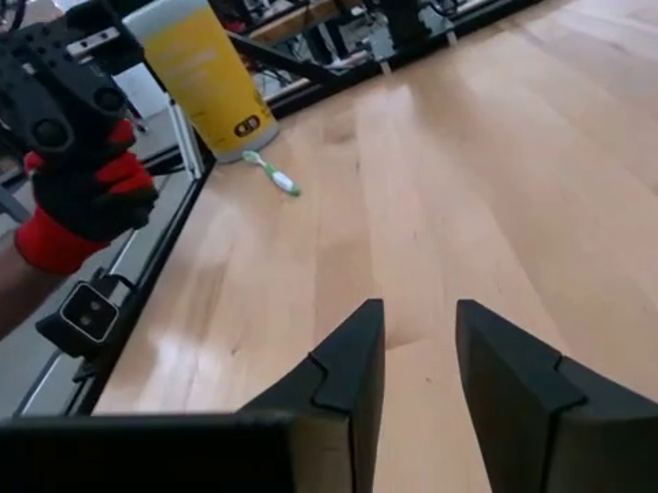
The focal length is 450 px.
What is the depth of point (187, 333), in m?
0.359
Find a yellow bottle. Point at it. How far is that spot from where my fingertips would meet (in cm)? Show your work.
Where the fingertips would meet: pixel (425, 318), depth: about 10.9 cm
Yellow bottle: pixel (207, 76), depth: about 57.7 cm
Forward = object depth - fingertip depth = 57.7 - 10.9 = 46.8 cm
Right of the fingertips: about -23.9 cm
Down from the fingertips: about -23.7 cm
Straight-line distance = sqrt(forward^2 + right^2 + down^2) = sqrt(46.8^2 + (-23.9)^2 + (-23.7)^2) = 57.6 cm
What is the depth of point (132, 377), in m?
0.344
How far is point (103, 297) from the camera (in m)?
0.398
